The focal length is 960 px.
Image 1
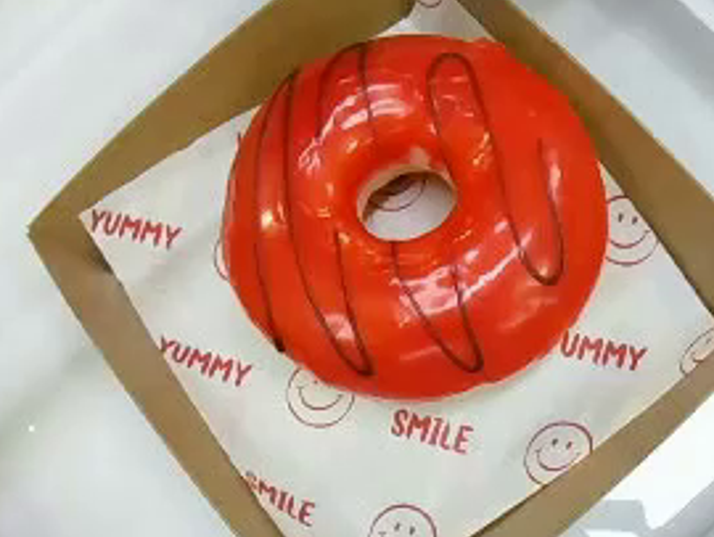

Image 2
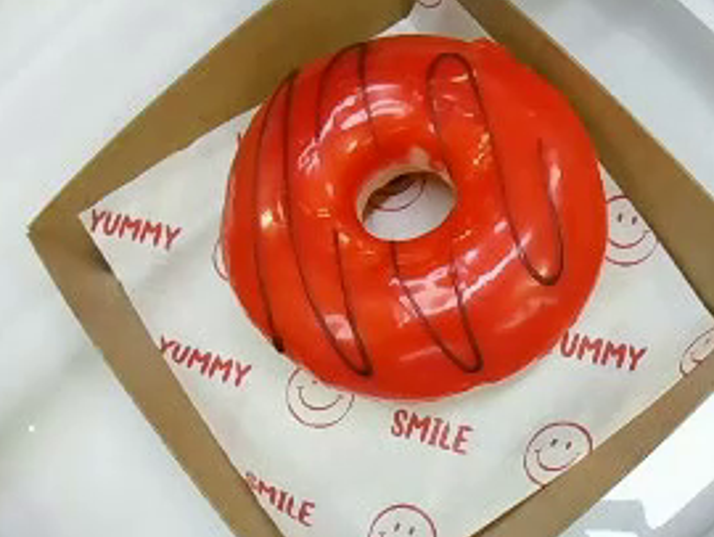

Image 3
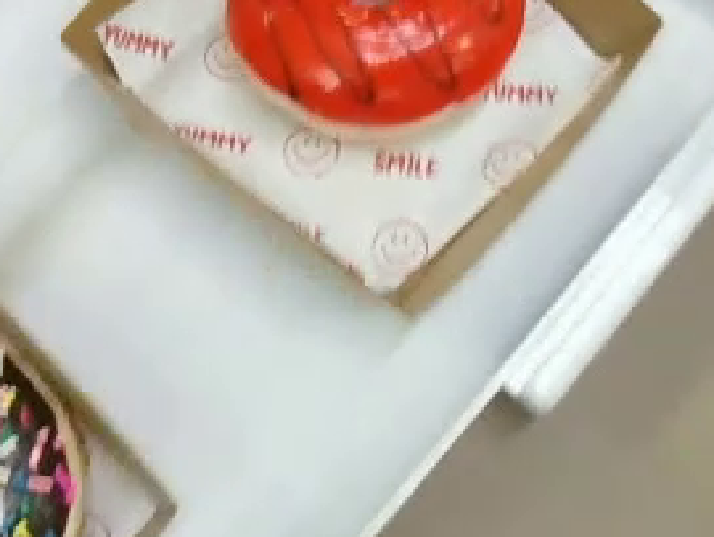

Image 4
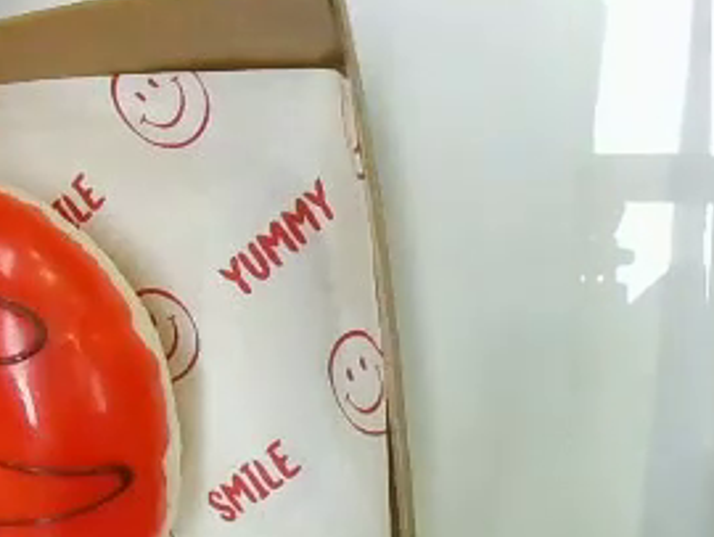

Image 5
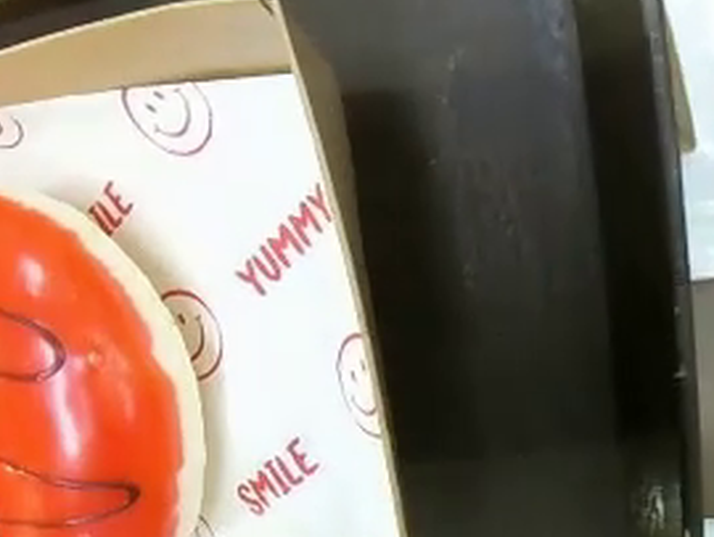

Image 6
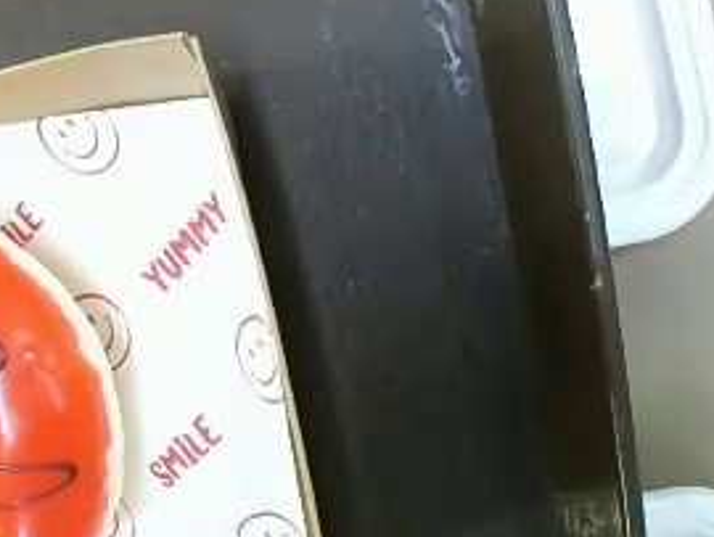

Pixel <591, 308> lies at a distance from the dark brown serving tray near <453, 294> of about 3 cm.
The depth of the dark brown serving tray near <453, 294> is 19 cm.
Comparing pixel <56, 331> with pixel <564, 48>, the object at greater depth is pixel <56, 331>.
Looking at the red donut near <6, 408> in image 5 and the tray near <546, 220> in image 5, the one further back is the tray.
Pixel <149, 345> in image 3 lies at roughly 29 cm from the camera.
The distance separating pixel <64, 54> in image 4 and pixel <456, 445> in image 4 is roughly 9 cm.
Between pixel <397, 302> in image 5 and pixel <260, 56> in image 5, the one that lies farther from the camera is pixel <397, 302> in image 5.
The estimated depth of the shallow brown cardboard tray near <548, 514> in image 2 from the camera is 22 cm.
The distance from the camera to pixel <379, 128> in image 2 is 22 cm.
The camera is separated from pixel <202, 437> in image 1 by 23 cm.
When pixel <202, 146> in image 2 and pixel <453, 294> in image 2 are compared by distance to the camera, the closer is pixel <453, 294> in image 2.
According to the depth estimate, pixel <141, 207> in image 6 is 18 cm from the camera.
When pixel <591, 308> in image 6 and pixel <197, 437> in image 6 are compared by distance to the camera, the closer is pixel <591, 308> in image 6.
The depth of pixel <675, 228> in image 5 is 15 cm.
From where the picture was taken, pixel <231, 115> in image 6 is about 19 cm away.
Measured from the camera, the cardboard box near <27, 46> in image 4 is 15 cm away.
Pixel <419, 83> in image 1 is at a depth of 22 cm.
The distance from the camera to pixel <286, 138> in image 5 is 16 cm.
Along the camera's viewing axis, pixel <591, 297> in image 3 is 28 cm out.
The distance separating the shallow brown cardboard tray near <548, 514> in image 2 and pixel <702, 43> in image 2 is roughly 13 cm.
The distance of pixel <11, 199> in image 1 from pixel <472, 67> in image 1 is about 15 cm.
